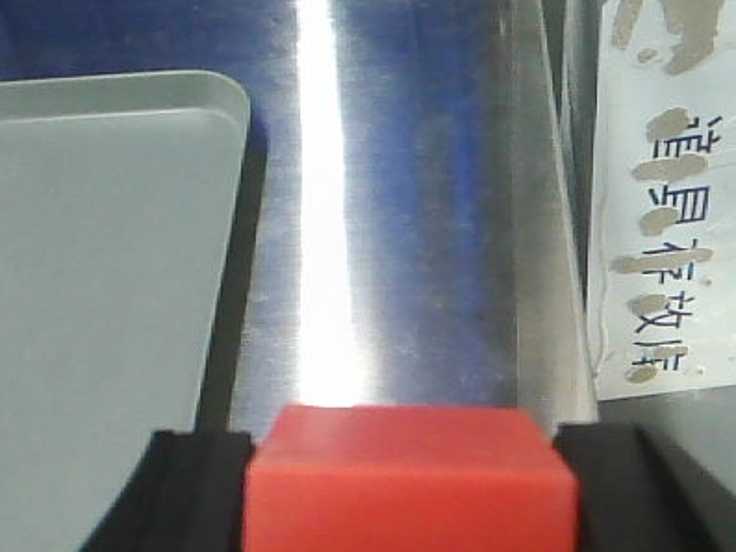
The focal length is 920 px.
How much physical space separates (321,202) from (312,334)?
6.7 cm

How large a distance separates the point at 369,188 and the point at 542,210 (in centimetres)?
7.3

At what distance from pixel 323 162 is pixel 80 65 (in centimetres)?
15.9

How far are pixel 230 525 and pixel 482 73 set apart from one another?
1.168 ft

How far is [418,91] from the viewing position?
42.1 cm

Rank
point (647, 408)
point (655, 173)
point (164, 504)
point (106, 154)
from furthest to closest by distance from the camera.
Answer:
point (647, 408), point (655, 173), point (106, 154), point (164, 504)

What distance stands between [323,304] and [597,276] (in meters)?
0.710

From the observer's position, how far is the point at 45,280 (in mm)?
371

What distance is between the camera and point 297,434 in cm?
10.4

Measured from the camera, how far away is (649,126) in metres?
0.848

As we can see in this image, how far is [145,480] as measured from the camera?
0.101 metres

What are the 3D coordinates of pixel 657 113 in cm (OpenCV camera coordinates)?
(26.8, -15.0, 83.7)

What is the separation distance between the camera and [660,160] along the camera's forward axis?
0.879m

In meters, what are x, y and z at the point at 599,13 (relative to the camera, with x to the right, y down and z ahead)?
(0.200, -0.227, 0.778)

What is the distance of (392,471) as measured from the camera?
91 millimetres

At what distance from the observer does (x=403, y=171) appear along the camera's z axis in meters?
0.389

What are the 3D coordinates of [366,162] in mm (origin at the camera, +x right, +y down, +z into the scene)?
(-1, -50, 397)

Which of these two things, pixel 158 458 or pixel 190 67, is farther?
pixel 190 67

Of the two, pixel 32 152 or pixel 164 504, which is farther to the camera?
pixel 32 152

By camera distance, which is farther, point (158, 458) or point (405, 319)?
point (405, 319)

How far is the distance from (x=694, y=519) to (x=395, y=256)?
0.895 ft

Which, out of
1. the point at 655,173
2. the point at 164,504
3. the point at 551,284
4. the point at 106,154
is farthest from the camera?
the point at 655,173

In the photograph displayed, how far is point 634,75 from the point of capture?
2.639 ft
